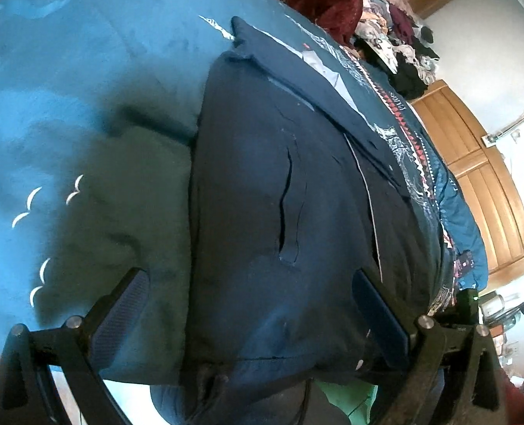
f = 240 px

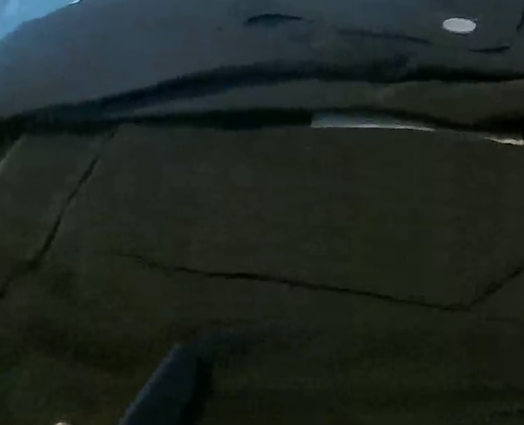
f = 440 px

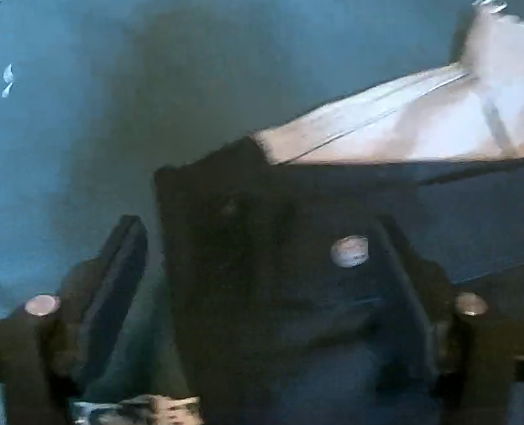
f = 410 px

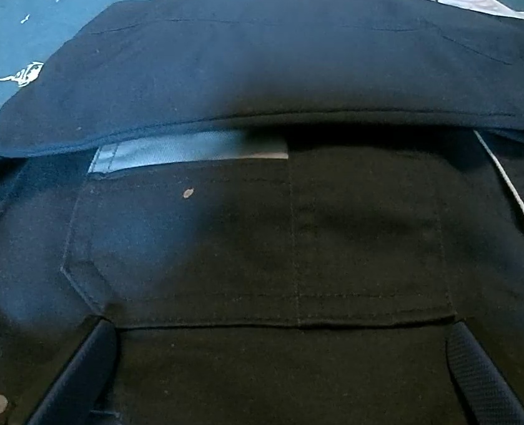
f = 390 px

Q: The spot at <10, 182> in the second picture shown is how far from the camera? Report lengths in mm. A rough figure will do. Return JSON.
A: {"value_mm": 186}
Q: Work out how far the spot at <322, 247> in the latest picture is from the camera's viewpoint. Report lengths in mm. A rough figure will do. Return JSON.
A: {"value_mm": 110}
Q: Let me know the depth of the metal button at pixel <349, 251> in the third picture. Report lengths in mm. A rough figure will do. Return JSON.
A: {"value_mm": 149}
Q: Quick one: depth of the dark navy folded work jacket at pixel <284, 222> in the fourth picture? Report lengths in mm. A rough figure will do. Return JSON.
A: {"value_mm": 114}
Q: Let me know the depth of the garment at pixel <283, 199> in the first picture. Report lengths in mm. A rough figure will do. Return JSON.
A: {"value_mm": 168}
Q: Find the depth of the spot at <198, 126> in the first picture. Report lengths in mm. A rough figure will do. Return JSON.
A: {"value_mm": 147}
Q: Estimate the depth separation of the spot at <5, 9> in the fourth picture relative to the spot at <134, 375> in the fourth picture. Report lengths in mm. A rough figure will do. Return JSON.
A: {"value_mm": 232}
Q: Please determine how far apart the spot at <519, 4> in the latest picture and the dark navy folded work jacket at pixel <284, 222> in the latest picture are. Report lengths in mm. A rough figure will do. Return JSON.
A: {"value_mm": 363}
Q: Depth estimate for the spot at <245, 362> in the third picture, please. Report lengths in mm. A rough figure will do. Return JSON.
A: {"value_mm": 129}
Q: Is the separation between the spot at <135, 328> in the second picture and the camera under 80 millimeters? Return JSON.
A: {"value": false}
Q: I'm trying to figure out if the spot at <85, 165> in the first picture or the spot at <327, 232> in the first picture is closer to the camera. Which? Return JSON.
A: {"value": "spot at <85, 165> in the first picture"}
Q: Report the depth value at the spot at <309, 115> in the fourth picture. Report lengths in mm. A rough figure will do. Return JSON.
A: {"value_mm": 121}
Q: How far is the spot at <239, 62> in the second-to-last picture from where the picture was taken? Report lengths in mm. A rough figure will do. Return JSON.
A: {"value_mm": 207}
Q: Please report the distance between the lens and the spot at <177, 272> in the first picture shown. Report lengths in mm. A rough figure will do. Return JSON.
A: {"value_mm": 110}
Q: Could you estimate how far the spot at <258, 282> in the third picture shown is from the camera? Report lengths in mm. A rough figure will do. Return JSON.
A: {"value_mm": 142}
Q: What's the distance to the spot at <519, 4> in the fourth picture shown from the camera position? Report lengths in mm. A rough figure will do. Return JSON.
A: {"value_mm": 278}
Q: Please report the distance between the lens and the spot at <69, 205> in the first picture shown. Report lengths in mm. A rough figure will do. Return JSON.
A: {"value_mm": 80}
